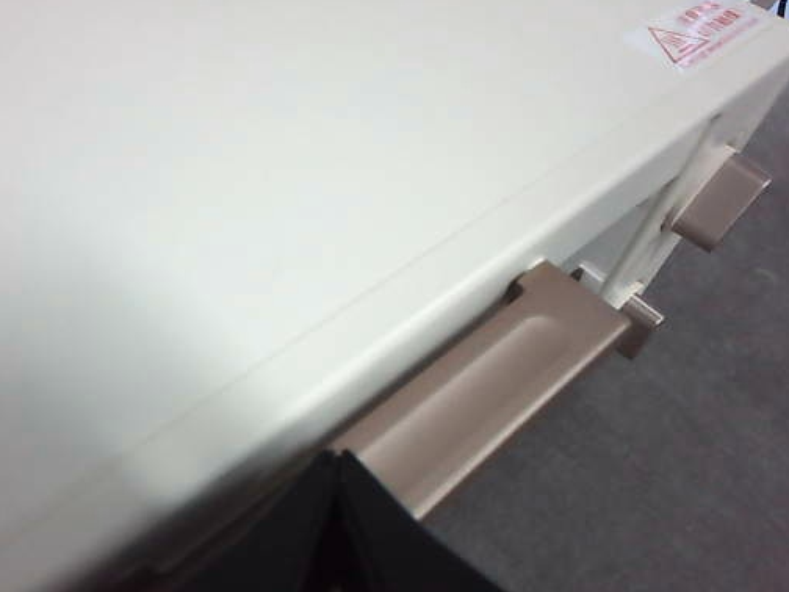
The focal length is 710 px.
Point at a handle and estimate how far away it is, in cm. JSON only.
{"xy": [479, 397], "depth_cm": 15.1}
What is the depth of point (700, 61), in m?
0.210
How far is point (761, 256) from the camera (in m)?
0.466
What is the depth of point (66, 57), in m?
0.185
